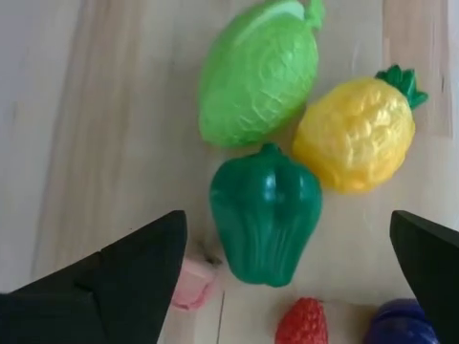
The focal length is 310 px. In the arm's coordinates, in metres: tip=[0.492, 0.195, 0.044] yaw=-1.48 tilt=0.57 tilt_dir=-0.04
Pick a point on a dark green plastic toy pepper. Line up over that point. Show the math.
Dark green plastic toy pepper: pixel (265, 227)
Spot straight below the gripper: (294, 224)
Offset right in the image ≈ -0.011 m
Offset up in the image ≈ -0.001 m
Image right, in the arm's axes = (cos(yaw), sin(yaw)) = (cos(-1.48), sin(-1.48)) = (0.091, -0.996)
Image up, in the arm's axes = (-sin(yaw), cos(yaw)) = (0.996, 0.091)
Move = offset right × image right + offset up × image up = -0.011 × (0.091, -0.996) + (-0.001) × (0.996, 0.091) = (-0.002, 0.011) m
Target = tip + move = (0.492, 0.195) + (-0.002, 0.011) = (0.490, 0.206) m
Length of the move = √((-0.002)² + 0.011²) = 0.011 m
Lined up to begin with (within 0.02 m)? 0.011 < 0.02, so yes
